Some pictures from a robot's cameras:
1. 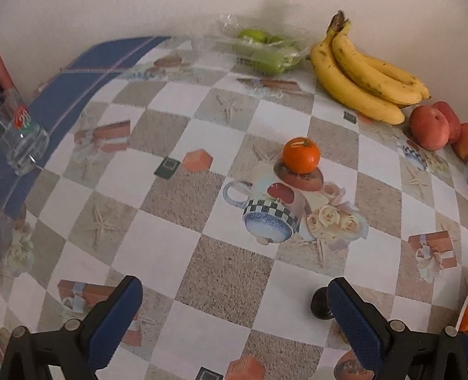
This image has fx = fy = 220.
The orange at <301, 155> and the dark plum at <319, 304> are 5.2 inches apart.
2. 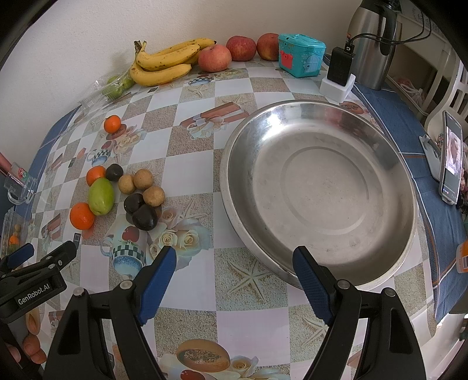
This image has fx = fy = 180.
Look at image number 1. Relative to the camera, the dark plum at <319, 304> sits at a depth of 5.7 inches.
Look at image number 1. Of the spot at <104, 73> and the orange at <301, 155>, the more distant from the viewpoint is the spot at <104, 73>.
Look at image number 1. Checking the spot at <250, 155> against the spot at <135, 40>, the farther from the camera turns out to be the spot at <135, 40>.
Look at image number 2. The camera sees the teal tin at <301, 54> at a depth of 9.3 inches.
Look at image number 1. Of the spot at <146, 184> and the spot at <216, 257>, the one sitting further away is the spot at <146, 184>.
